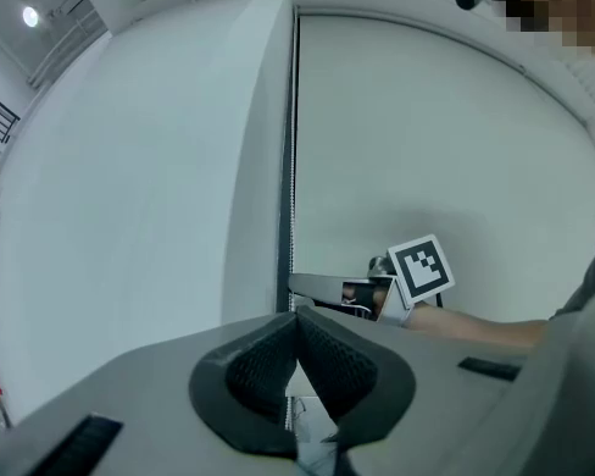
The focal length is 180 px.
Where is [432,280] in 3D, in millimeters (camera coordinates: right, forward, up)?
(158, 188, -52)

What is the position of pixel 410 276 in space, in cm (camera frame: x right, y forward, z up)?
(12.9, 19.2, -4.6)

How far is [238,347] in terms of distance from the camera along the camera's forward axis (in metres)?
0.065

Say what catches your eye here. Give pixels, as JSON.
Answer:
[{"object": "chain", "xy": [292, 415]}]

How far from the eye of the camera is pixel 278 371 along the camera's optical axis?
0.084m

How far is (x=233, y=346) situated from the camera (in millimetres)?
65

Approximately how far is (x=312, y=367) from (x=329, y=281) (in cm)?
13.1

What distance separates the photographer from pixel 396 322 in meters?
0.182

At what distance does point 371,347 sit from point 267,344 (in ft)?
0.143

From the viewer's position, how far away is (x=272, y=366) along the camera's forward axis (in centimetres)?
7.9

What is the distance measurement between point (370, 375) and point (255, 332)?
0.050 metres

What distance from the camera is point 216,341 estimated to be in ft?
0.224

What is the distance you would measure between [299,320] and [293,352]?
2.2cm

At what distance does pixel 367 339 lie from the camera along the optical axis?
69mm

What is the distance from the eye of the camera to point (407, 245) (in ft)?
0.676
